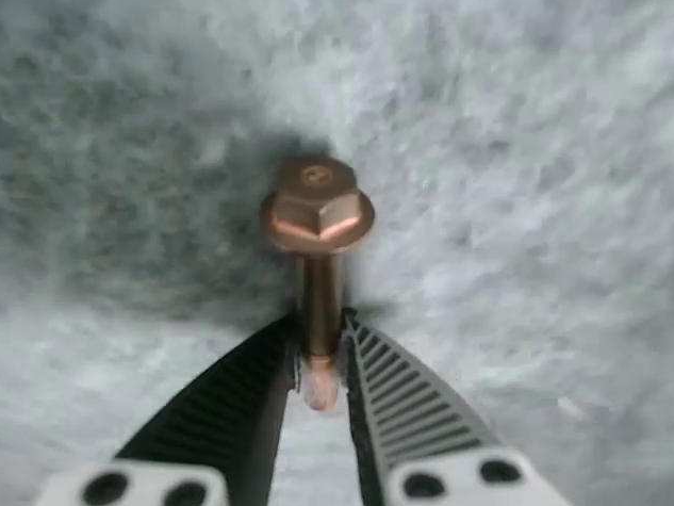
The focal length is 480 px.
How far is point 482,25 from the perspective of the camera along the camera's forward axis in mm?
67

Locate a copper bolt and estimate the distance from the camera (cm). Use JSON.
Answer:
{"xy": [317, 215], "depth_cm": 7.6}

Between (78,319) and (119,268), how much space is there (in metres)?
0.022

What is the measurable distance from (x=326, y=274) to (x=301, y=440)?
0.087m

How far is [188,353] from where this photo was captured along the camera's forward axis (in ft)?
0.396

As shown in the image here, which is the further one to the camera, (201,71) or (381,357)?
(381,357)

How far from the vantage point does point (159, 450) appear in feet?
0.265

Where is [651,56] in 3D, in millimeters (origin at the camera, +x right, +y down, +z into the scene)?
(45, -28, 69)

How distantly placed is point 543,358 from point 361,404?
0.056m

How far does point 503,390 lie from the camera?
0.134 meters

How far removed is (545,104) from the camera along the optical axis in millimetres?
75

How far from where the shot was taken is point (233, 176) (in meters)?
0.084

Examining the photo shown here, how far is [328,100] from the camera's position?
0.074m

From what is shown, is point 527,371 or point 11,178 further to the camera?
point 527,371

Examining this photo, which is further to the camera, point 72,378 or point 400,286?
point 72,378

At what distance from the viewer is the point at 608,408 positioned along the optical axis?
141 millimetres

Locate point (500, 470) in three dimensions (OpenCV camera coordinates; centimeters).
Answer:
(2.5, 3.4, 7.5)

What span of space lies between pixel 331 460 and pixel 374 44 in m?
0.146
